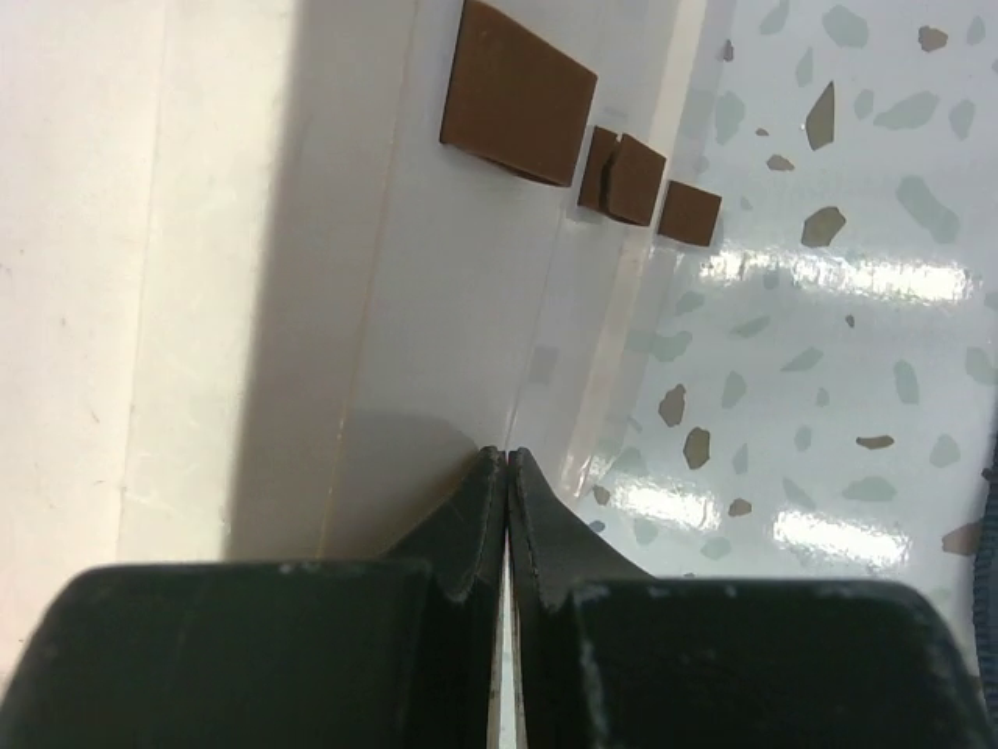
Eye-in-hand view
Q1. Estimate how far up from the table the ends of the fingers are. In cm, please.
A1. 17

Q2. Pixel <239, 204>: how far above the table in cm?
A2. 24

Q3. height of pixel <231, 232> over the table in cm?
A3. 24

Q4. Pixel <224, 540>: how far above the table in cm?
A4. 24

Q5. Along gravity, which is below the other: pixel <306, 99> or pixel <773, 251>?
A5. pixel <773, 251>

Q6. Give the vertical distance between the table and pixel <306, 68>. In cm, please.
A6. 24

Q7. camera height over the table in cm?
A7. 30

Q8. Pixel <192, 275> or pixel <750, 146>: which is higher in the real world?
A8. pixel <192, 275>

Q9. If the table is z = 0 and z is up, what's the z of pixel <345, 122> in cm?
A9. 23

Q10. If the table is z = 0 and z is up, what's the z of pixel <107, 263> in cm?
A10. 24

